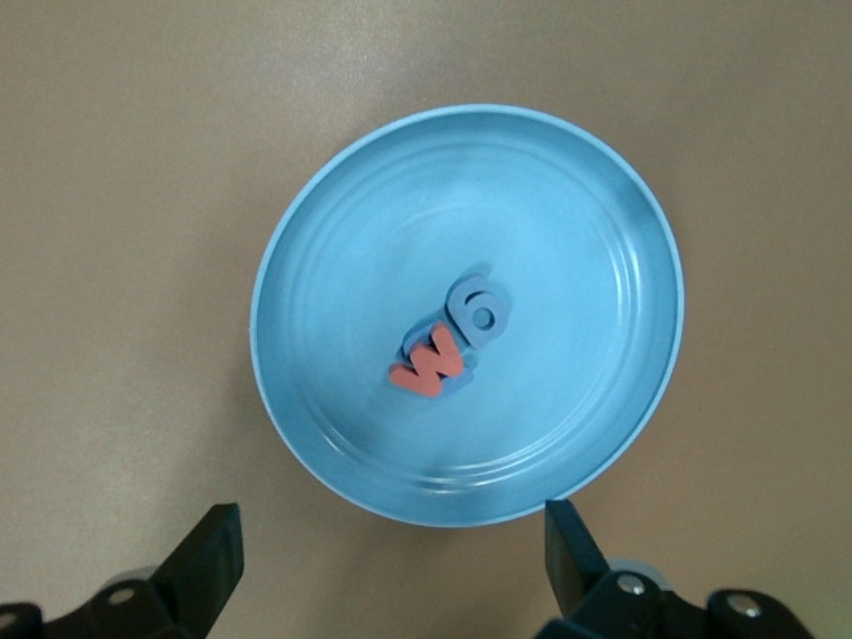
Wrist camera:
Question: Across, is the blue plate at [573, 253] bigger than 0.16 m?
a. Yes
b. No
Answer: a

